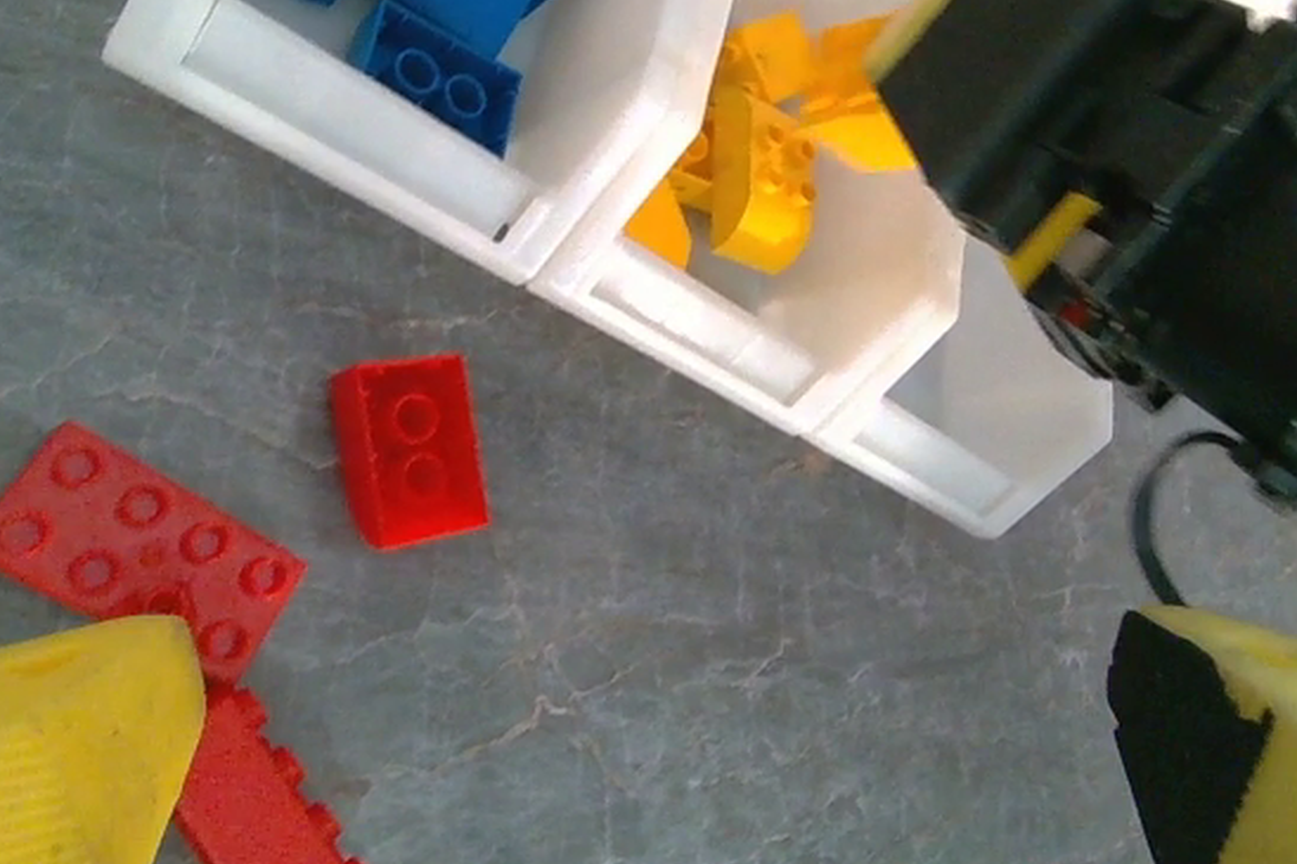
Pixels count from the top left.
Question: If this photo were flipped left to right, would the yellow lego at (760, 183) appear to the right or left of the red lego at (403, 420)?
Answer: left

Question: Reading the scene right to left like a line of text, which comes first, the yellow lego at (760, 183) or the red lego at (403, 420)?
Answer: the yellow lego

Question: Discarding the one that sits higher in the picture, which of the red lego at (403, 420) or the yellow lego at (760, 183) is kept?
Answer: the red lego

